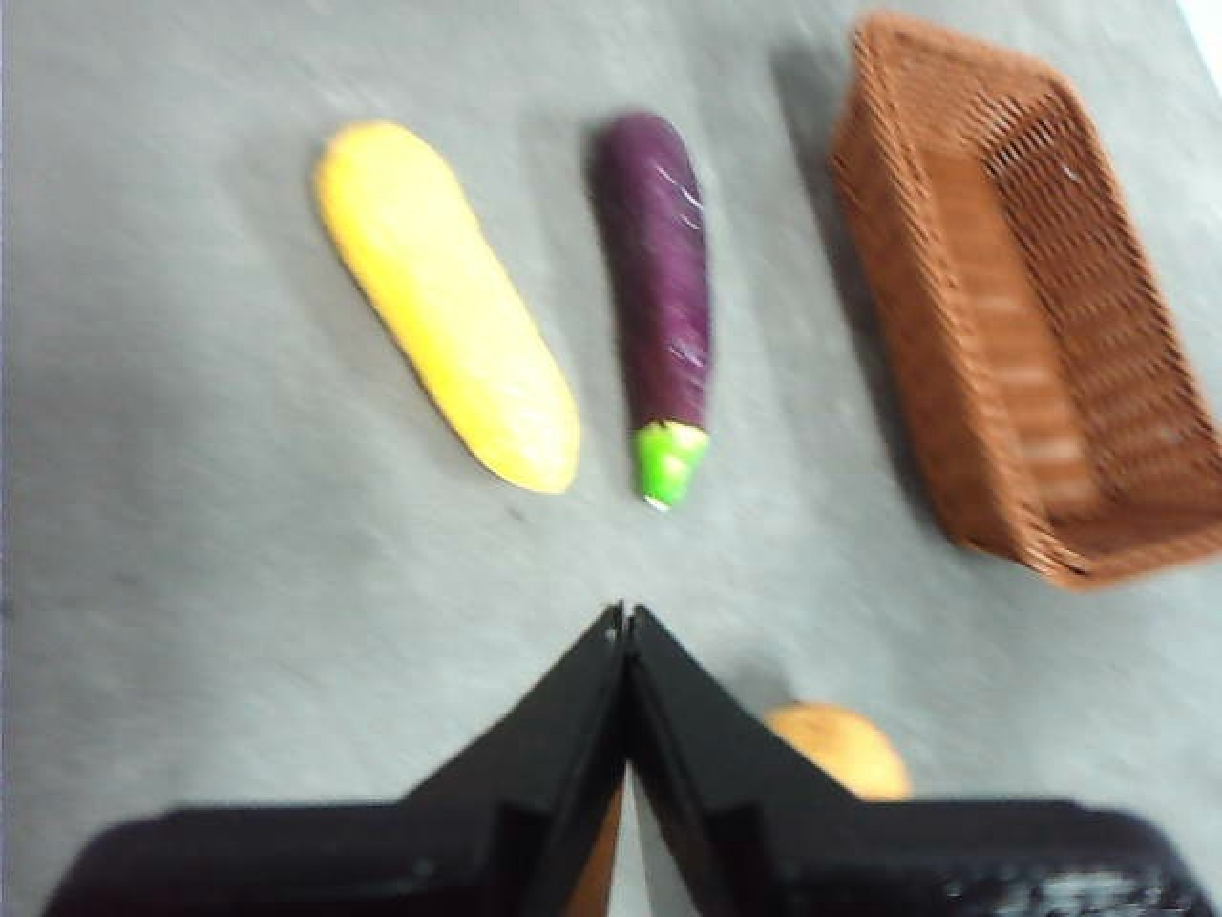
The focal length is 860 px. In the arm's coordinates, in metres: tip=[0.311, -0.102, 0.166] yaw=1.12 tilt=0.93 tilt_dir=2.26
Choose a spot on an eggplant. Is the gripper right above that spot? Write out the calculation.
Eggplant: pixel (646, 195)
Spot straight below the gripper: (371, 760)
Gap right in the image ≈ 0.072 m
Gap up in the image ≈ 0.212 m
Image right, in the arm's axes = (cos(yaw), sin(yaw)) = (cos(1.12), sin(1.12)) = (0.436, 0.900)
Image up, in the arm's axes = (-sin(yaw), cos(yaw)) = (-0.900, 0.436)
Move = gap right · image right + gap up · image up = 0.072 · (0.436, 0.900) + 0.212 · (-0.900, 0.436) = (-0.159, 0.157) m
Goal = tip + move = (0.311, -0.102) + (-0.159, 0.157) = (0.152, 0.055) m
Distance to move = √((-0.159)² + 0.157²) = 0.223 m
Lined up (within 0.02 m)? 0.223 ≥ 0.02, so no
